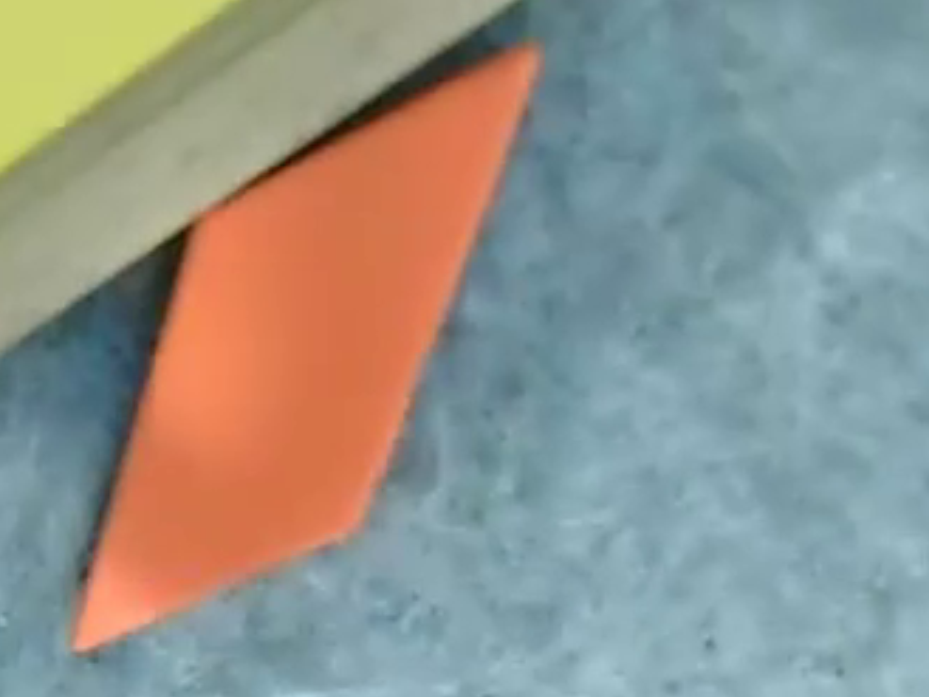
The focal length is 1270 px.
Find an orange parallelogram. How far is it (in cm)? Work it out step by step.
Position in the image: (303, 337)
Edge pixels: (171, 296), (413, 390)
Span in the image = √((413 - 171)² + (390 - 296)²) = 260 px
Real span ≈ 2.5 cm
Depth = focal length · real span / span in the image = 1270 · 2.5 / 260 = 12.2 cm
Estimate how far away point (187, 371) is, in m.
0.124
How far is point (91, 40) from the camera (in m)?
0.111
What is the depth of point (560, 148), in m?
0.124
